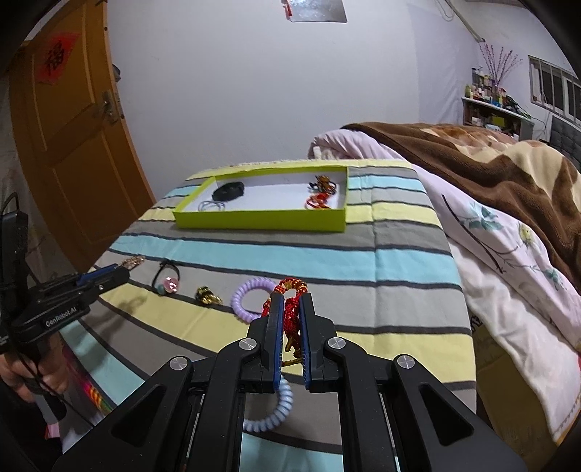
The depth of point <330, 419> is 11.9 cm.
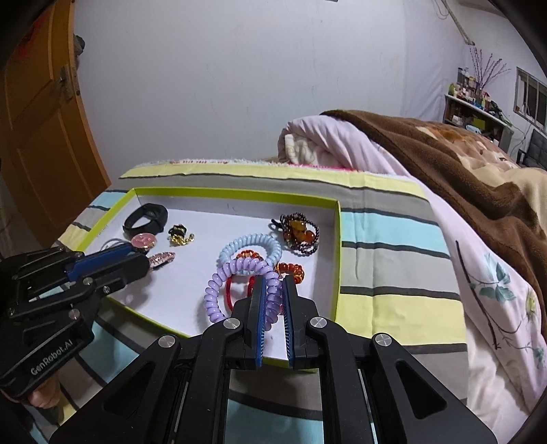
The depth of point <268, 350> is 12.9 cm.
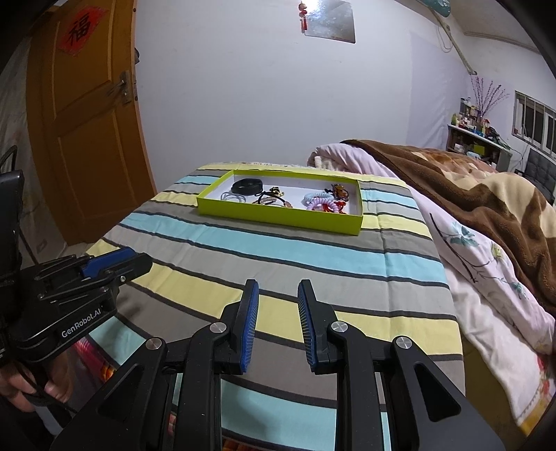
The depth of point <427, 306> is 19.0 cm.
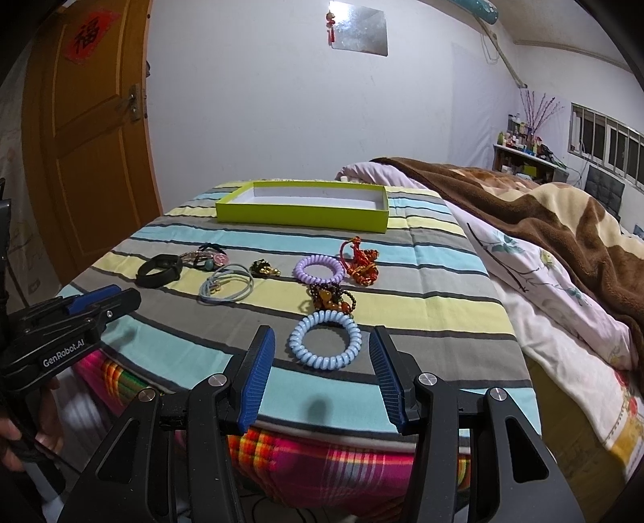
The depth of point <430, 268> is 26.7 cm.
